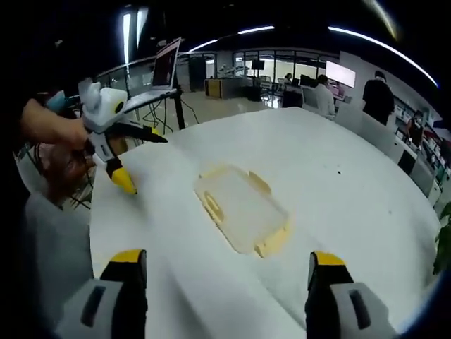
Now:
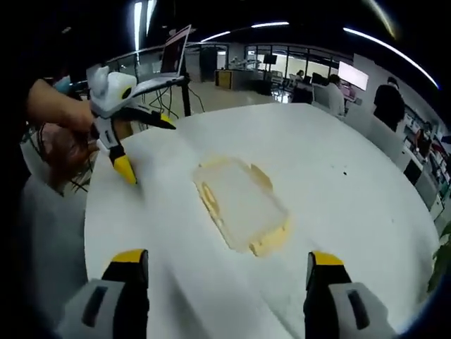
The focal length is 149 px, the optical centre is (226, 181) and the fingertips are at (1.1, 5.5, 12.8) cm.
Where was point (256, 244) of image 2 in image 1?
[261, 245]
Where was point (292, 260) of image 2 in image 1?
[295, 259]
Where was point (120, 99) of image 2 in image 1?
[113, 114]
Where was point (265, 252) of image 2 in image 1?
[269, 253]
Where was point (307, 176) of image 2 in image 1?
[303, 178]
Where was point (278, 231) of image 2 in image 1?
[279, 232]
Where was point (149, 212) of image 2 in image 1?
[152, 224]
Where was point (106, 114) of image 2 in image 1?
[100, 128]
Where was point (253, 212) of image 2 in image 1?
[255, 216]
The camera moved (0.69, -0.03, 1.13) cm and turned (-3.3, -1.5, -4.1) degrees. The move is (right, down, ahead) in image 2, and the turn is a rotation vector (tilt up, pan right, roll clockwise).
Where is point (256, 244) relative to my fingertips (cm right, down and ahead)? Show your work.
In image 1: (261, 245)
Lens distortion: small
Without the rotation = (261, 245) rotated by (3.3, 1.5, 4.1) degrees = (260, 238)
Disparity in y = 238 - 244 = -6 px, too small to triangulate
Estimated depth ≈ 18.4 cm
Right of the camera ≈ 4.0 cm
Down from the camera ≈ 8.4 cm
Offset = (right, down, depth) - fingertips = (4.0, 8.4, 18.4) - (1.1, 5.5, 12.8) = (2.9, 2.9, 5.6) cm
If I closed now, would that point be between the fingertips? no
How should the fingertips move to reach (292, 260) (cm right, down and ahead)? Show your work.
In image 1: (295, 259)
Lens distortion: too large to triangulate
Estimated depth ≈ 17.1 cm
Right of the camera ≈ 9.2 cm
Down from the camera ≈ 11.1 cm
Offset = (right, down, depth) - fingertips = (9.2, 11.1, 17.1) - (1.1, 5.5, 12.8) = (8.1, 5.6, 4.3) cm
If I closed now, would that point be between the fingertips? no
